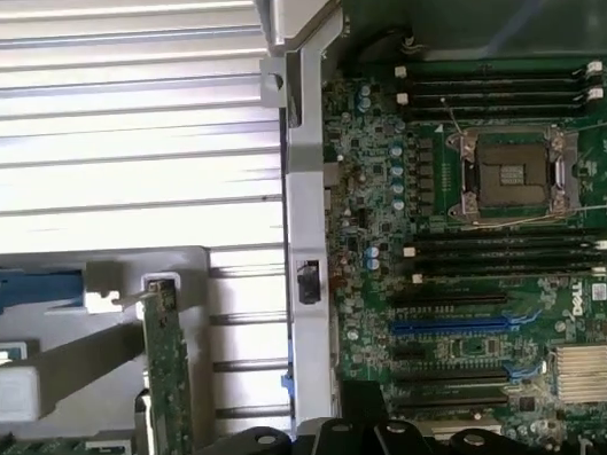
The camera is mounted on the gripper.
Is the right half of the image free of the CPU socket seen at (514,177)?
no
Turn this picture through a half turn: is the CPU socket then on the left or right of it?
left
